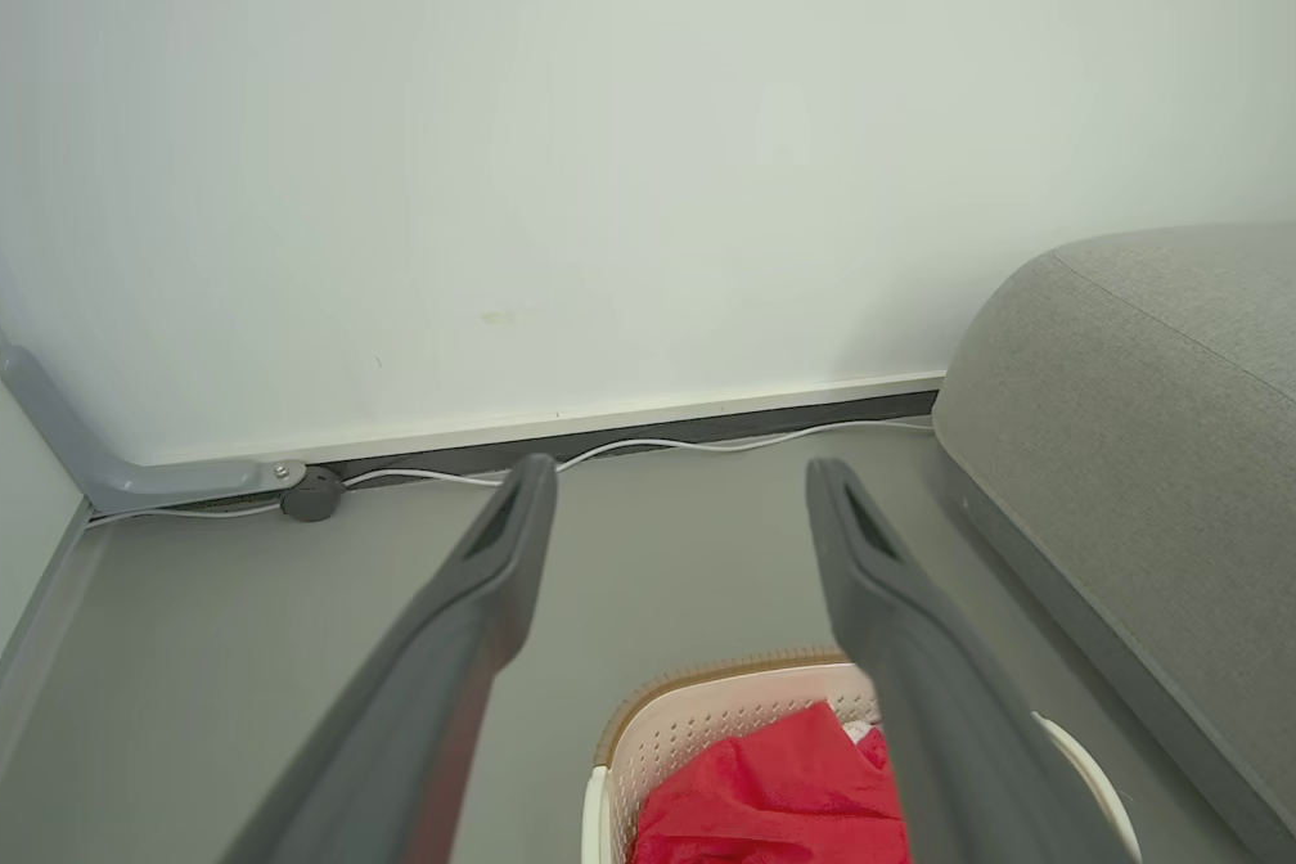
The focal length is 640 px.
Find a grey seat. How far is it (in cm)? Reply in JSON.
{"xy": [1210, 403], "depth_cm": 42.2}
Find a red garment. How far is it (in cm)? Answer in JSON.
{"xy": [770, 827], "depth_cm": 37.1}
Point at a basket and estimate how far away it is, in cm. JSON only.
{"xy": [714, 702], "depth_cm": 42.7}
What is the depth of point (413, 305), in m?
0.601
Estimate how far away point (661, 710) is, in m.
0.410
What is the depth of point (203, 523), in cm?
62.5
